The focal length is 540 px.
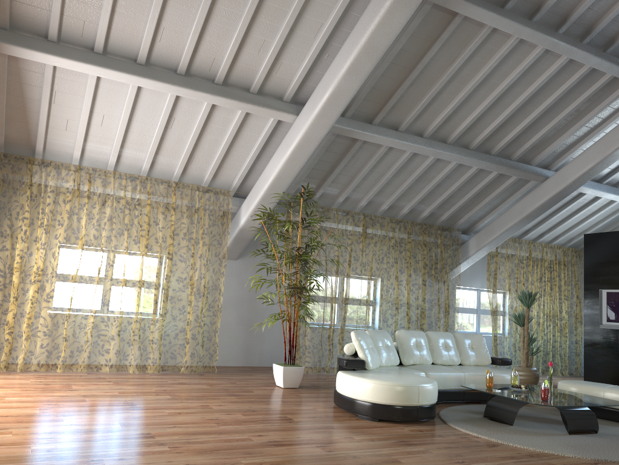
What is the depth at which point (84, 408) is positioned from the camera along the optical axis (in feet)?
15.2

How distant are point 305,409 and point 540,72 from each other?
16.4 ft

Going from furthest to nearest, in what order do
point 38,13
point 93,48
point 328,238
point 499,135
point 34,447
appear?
point 328,238
point 499,135
point 93,48
point 38,13
point 34,447

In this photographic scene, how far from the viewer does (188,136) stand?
6.83m

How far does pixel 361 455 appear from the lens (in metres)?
3.76

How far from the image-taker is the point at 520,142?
7.93 meters

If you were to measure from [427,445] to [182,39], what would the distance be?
4.53 meters

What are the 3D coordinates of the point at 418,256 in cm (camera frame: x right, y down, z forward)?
(288, 63, 1415)

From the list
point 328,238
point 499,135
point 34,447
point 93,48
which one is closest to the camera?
point 34,447

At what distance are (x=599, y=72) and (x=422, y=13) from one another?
112 inches

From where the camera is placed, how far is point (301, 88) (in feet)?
21.0

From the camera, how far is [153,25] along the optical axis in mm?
5325

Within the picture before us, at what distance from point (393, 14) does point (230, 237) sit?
4.18 metres

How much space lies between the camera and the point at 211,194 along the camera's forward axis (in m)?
13.4

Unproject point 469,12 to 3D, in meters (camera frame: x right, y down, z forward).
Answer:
(1.64, -2.25, 5.49)

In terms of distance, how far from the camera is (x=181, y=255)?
13.3 metres

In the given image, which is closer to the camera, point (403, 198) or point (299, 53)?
point (299, 53)

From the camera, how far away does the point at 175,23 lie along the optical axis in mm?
5421

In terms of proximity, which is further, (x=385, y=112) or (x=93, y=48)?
(x=385, y=112)

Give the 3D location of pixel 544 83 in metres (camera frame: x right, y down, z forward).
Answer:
(3.00, -1.90, 6.84)

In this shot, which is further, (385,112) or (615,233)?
(615,233)

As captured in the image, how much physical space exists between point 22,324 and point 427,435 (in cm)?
1201

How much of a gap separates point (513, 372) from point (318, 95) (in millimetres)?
3705
